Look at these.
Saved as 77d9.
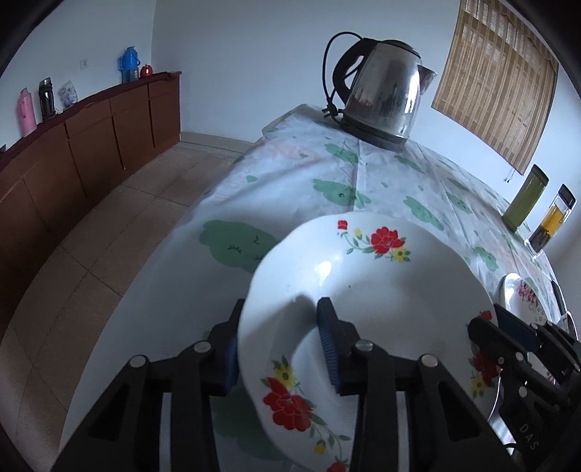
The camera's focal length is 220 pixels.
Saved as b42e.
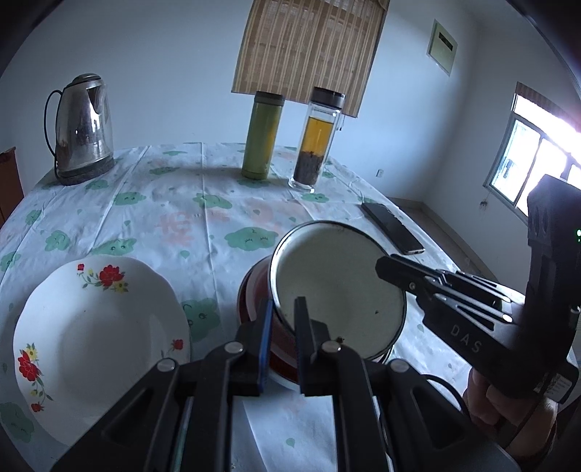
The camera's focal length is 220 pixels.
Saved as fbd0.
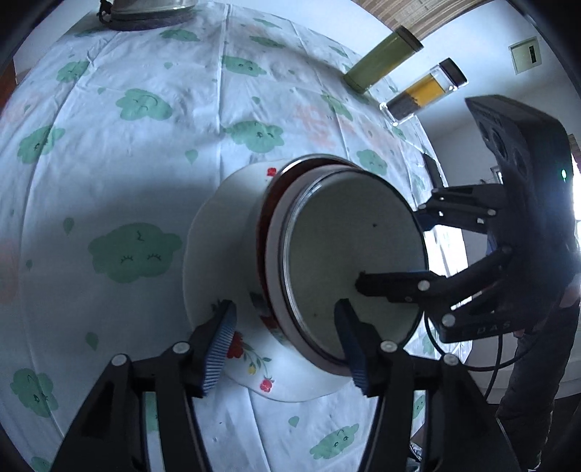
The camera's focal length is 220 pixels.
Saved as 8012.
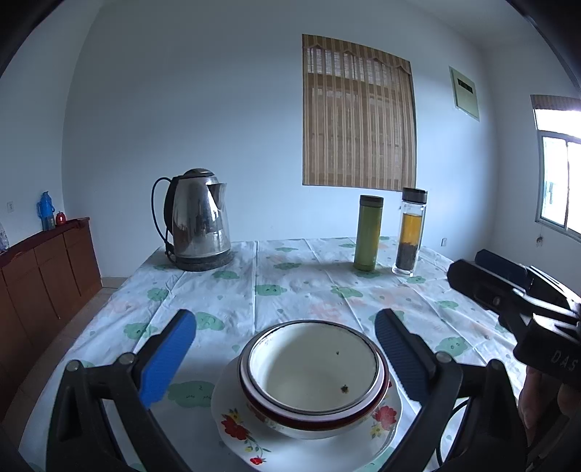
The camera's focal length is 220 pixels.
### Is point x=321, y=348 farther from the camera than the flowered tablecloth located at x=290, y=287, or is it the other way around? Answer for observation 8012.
the flowered tablecloth located at x=290, y=287

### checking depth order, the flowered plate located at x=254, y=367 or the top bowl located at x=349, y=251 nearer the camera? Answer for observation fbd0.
the flowered plate

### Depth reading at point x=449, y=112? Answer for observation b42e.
about 74.1 inches

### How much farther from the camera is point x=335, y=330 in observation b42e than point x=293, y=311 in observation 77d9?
1.5 inches

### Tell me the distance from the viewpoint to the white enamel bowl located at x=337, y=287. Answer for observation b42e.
about 6.8 inches

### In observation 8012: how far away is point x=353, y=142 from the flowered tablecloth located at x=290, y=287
about 68.3 inches

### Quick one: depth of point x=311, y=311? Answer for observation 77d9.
about 5.0 inches

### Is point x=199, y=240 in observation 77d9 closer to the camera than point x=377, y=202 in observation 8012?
yes

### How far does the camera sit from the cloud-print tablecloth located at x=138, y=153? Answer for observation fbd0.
about 5.6 inches

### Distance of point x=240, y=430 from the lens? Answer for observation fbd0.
about 5.3 inches

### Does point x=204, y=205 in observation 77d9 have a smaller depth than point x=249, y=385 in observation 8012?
no

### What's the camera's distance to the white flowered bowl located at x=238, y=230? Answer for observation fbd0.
about 5.0 inches

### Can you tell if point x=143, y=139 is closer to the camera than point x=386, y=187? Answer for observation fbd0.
no

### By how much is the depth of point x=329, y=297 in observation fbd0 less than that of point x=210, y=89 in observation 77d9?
53.8 inches

